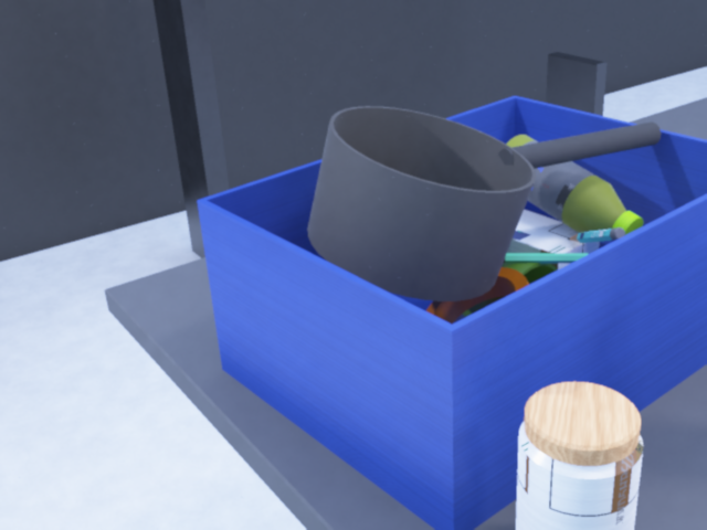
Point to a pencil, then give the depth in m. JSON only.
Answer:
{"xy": [541, 257], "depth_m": 0.772}

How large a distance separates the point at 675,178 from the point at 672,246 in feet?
0.608

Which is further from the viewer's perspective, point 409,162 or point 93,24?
point 93,24

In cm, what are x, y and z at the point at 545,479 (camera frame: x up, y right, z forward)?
(-12.6, 11.2, 51.1)

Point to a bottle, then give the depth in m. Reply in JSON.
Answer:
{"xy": [578, 197], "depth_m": 0.815}

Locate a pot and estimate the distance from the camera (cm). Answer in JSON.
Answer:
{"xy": [426, 218], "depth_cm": 63.5}

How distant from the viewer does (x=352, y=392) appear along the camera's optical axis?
0.639m

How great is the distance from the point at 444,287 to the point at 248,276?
0.161 meters

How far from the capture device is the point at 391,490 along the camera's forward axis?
642mm

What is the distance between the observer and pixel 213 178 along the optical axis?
2556 mm

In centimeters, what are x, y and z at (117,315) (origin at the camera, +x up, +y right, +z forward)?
(-5.5, -25.8, 95.5)

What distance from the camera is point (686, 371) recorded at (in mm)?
751

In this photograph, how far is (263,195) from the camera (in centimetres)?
77.1

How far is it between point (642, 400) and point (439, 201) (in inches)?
9.83

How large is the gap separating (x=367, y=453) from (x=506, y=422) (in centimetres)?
11.5

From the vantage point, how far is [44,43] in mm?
2687

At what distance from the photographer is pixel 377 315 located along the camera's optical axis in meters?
0.580

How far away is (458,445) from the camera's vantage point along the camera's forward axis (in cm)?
56.6

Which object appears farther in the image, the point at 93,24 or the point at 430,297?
the point at 93,24

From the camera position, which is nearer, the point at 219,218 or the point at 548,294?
the point at 548,294
